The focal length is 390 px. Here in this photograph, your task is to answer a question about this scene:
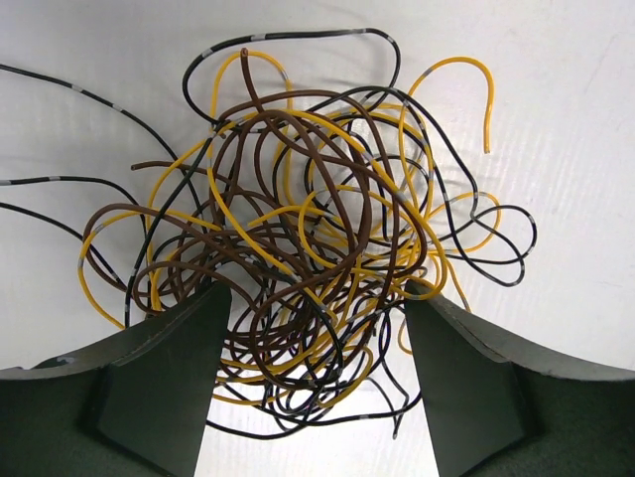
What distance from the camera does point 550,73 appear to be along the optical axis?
0.15 m

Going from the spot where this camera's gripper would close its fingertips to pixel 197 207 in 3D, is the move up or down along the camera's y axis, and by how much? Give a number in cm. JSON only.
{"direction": "up", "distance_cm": 3.4}

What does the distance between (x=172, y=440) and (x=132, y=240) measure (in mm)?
79

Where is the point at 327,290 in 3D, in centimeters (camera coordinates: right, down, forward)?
(0.8, 1.4, 13.9)

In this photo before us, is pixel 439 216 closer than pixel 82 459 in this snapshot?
No

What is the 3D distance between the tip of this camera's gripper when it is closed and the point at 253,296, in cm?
2.4

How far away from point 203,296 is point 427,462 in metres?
0.18

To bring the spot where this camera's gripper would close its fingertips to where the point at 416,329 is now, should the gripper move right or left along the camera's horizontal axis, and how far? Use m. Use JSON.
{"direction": "right", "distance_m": 0.041}

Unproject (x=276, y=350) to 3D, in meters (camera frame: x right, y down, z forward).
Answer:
(-0.011, 0.038, 0.152)

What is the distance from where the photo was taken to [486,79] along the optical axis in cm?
14.9

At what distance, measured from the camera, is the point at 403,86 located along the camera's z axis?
0.475 ft

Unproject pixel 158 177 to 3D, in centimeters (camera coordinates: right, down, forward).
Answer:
(-5.3, -2.7, 14.0)

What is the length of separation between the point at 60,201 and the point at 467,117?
0.519 feet

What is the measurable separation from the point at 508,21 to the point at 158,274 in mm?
168

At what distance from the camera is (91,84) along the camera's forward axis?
127 mm

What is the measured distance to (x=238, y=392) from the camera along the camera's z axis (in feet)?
0.57

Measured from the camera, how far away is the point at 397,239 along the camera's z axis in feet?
0.42

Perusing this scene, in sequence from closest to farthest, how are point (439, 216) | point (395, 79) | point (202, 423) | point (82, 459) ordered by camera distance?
point (82, 459), point (202, 423), point (395, 79), point (439, 216)

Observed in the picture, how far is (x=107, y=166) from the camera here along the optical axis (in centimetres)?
13.6

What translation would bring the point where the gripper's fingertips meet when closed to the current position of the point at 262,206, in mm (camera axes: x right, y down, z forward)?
(-15, -35, 2)

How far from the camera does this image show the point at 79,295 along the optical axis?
15.0 centimetres

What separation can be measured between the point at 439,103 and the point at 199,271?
0.11 meters

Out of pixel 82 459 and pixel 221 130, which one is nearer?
pixel 82 459

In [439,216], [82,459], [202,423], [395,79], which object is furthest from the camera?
[439,216]

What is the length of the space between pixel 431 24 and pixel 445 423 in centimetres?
13.6

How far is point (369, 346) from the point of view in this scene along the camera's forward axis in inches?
7.05

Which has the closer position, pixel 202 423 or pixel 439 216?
pixel 202 423
